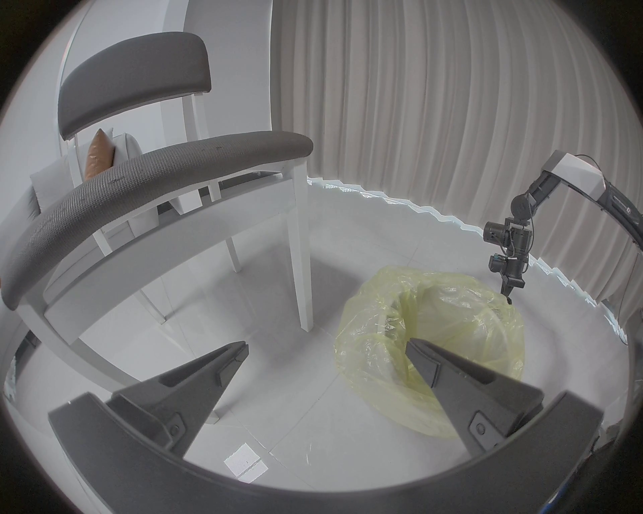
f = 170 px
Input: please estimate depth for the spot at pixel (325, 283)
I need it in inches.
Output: Approx. 23.5 inches.
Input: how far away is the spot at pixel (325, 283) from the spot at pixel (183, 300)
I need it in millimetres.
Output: Approx. 521 millimetres.
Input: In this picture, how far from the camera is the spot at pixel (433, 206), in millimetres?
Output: Approx. 1141 millimetres.
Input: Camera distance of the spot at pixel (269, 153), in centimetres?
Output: Approx. 15.0 centimetres.
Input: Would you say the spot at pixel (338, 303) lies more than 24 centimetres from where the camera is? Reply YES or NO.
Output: YES.
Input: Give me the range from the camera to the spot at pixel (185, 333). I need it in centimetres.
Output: Approx. 41.6 centimetres.
